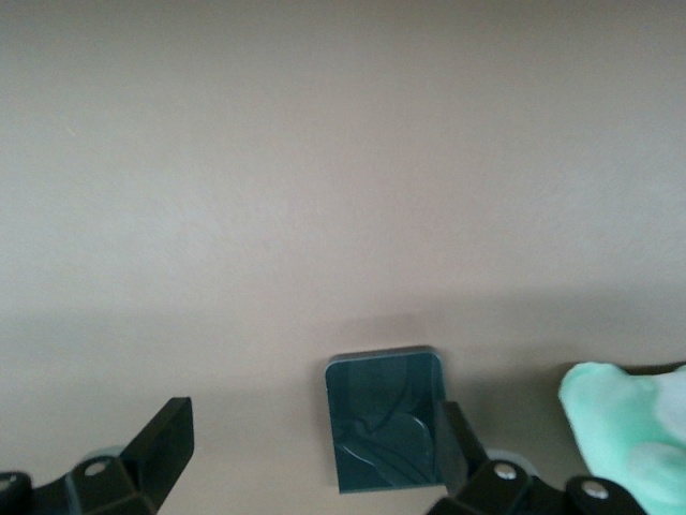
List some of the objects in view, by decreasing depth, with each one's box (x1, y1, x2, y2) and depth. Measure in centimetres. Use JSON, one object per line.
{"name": "dark teal plastic case", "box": [326, 347, 445, 494], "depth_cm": 26.4}
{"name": "mint green plush toy", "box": [560, 363, 686, 515], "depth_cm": 18.4}

